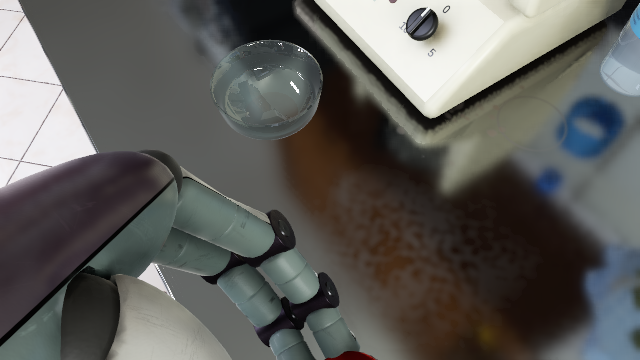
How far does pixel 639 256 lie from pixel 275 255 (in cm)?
40.2

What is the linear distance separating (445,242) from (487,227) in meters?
0.043

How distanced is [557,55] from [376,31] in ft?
0.693

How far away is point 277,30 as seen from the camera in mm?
585

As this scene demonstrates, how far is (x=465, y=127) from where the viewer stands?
1.675 ft

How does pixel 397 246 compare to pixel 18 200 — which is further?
pixel 397 246

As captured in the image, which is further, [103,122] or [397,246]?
[103,122]

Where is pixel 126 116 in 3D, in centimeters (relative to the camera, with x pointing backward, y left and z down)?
(-52.7, 20.6, -6.8)

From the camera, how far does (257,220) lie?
160 mm

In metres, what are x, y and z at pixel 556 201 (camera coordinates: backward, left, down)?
(-0.467, -0.223, 0.020)

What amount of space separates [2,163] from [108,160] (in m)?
1.694

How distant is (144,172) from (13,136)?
1739 millimetres

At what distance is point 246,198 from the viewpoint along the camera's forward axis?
0.475m

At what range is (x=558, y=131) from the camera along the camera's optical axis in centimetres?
50.6

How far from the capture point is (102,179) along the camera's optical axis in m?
0.099

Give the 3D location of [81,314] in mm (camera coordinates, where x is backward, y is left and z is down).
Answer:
(-75, 36, 20)

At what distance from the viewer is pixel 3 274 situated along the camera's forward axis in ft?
0.220

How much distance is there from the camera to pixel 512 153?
19.44 inches

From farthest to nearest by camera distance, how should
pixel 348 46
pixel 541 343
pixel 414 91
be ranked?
1. pixel 348 46
2. pixel 414 91
3. pixel 541 343

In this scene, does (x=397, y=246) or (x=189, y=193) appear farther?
(x=397, y=246)

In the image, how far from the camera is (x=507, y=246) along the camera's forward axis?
445 millimetres

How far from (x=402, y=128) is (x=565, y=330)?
0.236 meters

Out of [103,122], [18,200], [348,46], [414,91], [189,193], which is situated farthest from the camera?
[348,46]
